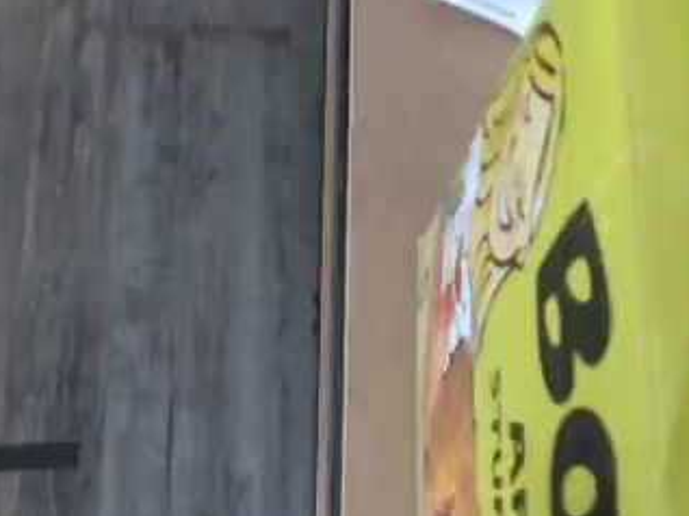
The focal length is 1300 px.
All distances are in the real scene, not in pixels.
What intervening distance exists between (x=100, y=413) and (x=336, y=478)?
0.731 m

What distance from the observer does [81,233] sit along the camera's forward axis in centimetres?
103.9

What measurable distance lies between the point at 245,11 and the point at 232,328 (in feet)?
0.898

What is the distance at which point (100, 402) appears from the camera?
998mm

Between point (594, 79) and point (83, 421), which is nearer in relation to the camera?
point (594, 79)

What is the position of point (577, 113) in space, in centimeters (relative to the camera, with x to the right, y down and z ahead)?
(2.7, -1.7, 15.2)

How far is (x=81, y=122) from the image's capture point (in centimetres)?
106.8

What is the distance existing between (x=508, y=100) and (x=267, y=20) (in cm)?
92.3

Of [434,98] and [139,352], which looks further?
[139,352]

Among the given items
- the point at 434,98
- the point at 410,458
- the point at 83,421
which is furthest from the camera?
the point at 83,421

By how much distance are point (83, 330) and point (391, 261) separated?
75.5 cm

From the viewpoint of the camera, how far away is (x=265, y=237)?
3.418 ft

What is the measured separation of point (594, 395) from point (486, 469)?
0.170ft

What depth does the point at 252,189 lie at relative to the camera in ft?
3.458

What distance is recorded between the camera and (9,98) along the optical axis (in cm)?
107.3

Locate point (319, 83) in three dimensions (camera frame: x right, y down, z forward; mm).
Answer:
(-21, -145, 1085)

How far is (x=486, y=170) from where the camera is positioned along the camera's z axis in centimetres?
20.9

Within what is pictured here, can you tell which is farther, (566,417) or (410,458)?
(410,458)

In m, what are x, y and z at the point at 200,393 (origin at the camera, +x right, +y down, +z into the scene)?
(-0.106, 0.100, 1.002)

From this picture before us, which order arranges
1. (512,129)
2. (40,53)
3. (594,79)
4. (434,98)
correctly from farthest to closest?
(40,53), (434,98), (512,129), (594,79)

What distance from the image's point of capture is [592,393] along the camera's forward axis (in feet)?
0.464

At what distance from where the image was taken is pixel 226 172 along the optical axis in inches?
41.65

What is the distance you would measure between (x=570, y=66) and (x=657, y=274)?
35 mm
